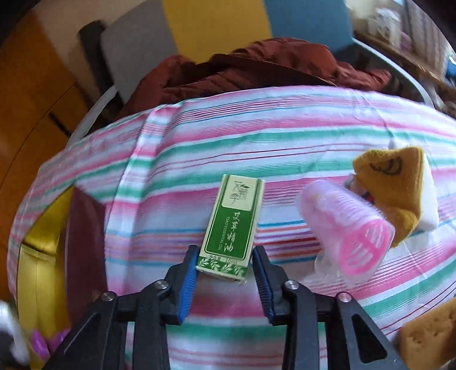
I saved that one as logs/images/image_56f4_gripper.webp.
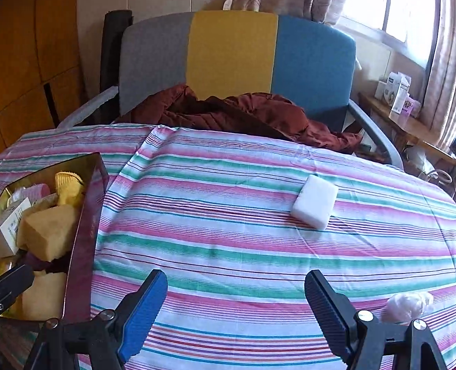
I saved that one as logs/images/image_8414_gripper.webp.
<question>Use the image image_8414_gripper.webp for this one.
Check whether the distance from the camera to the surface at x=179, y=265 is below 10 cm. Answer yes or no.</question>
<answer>No</answer>
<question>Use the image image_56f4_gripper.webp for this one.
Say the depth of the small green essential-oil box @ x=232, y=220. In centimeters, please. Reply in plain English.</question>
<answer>Roughly 11.0 cm from the viewpoint.</answer>
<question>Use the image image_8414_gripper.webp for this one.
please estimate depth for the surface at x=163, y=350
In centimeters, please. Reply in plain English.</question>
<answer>Close to 15.3 cm.</answer>
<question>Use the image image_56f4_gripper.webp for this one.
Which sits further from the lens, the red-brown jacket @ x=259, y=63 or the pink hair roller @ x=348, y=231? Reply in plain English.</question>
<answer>That would be the red-brown jacket.</answer>
